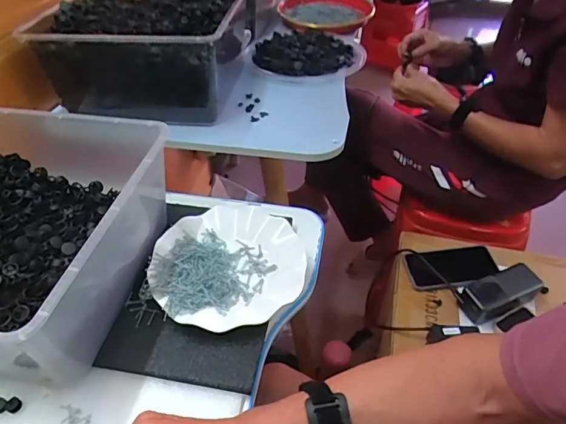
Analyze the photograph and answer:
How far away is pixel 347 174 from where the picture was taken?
112.3 cm

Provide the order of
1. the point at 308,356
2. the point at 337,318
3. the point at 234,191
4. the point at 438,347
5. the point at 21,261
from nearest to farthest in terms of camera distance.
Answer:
the point at 438,347 → the point at 21,261 → the point at 308,356 → the point at 337,318 → the point at 234,191

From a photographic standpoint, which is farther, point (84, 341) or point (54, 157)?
point (54, 157)

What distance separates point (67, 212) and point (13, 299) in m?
0.135

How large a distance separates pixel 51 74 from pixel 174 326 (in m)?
0.455

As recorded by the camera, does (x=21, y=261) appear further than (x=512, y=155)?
No

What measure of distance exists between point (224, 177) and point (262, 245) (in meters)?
0.874

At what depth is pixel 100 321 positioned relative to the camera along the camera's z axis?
17.41 inches

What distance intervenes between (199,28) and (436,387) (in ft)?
1.968

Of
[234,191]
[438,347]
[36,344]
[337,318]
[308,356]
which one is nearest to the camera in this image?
[36,344]

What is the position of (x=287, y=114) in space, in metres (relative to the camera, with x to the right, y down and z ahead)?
(0.008, -0.164, 0.742)

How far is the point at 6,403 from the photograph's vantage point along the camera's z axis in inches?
17.10

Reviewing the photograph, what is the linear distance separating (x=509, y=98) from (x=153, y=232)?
0.626 metres

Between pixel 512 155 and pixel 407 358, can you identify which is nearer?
pixel 407 358

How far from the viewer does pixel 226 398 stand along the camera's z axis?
1.461 feet

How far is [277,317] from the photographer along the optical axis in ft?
1.599

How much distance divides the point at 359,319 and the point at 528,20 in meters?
0.858

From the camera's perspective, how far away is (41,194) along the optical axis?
58.7 cm

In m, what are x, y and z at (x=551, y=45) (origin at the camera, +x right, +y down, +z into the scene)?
(0.402, -0.249, 0.656)

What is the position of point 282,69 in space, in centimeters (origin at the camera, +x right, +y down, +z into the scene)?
(-0.2, -27.0, 83.0)

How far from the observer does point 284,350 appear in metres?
1.157

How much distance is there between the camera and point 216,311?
1.613 ft

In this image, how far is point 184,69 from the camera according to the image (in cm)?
63.8
